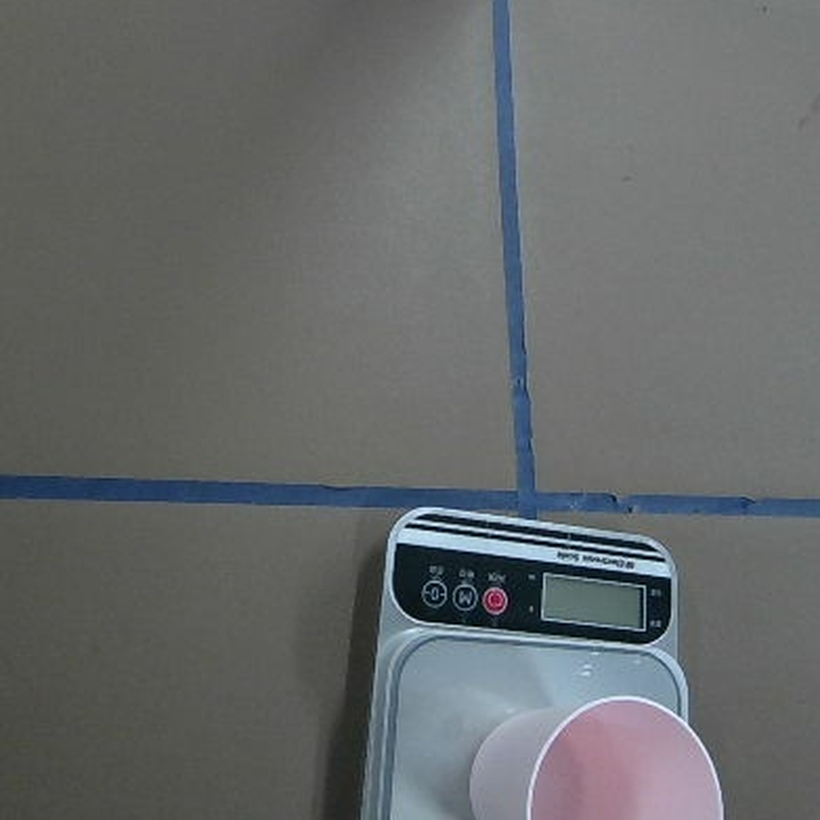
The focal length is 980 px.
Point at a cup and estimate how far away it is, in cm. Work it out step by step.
Location: (607, 779)
Edges: (470, 777), (716, 777)
Size in the image = 716 - 470 = 246 px
Actual size: about 9.7 cm
Distance from the camera = focal length * actual size / size in the image = 980 * 9.7 / 246 = 38.6 cm
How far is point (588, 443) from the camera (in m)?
0.506
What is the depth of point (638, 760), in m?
0.388
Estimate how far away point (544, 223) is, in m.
0.533
